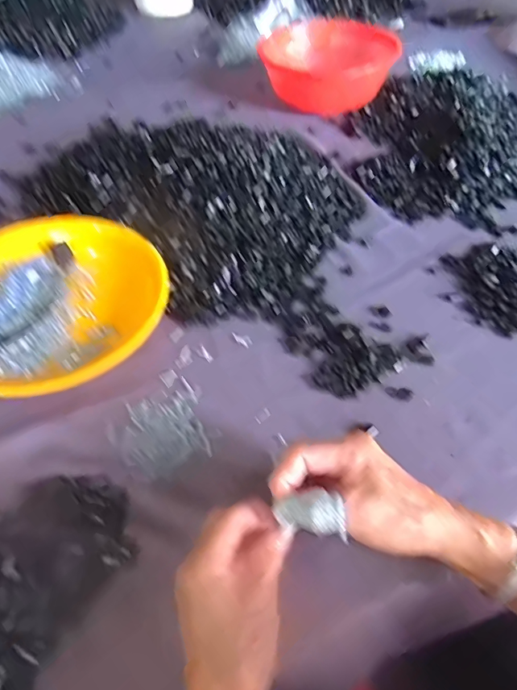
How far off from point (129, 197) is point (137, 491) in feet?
1.175

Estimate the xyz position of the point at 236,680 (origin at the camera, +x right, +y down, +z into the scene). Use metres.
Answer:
(-0.012, 0.188, 0.260)

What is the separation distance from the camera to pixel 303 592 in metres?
0.351

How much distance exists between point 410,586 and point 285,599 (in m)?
0.101

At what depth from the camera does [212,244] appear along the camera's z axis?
53.7 cm

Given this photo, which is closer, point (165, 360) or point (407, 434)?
point (407, 434)

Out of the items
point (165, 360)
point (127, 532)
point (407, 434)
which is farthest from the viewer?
point (165, 360)

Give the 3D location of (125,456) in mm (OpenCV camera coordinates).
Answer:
(-117, 98, 408)

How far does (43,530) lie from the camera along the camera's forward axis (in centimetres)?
35.9

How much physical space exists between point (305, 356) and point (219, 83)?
0.692m

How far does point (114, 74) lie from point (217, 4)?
1.443 ft

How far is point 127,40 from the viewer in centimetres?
105.7

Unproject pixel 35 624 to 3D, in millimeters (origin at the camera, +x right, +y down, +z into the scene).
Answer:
(-156, 194, 324)

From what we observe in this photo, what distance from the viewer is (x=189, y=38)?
109.7cm

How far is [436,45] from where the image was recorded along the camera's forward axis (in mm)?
1022

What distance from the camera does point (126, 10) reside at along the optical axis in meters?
1.179

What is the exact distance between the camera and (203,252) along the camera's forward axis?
53.5 centimetres

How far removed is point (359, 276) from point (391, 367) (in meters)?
0.138

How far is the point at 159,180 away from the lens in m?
0.568

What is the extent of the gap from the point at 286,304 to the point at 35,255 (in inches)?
11.79

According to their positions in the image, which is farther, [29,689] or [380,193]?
[380,193]

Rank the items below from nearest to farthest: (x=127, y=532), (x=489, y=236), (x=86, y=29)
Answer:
(x=127, y=532) → (x=489, y=236) → (x=86, y=29)

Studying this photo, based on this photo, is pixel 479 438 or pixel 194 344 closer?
pixel 479 438
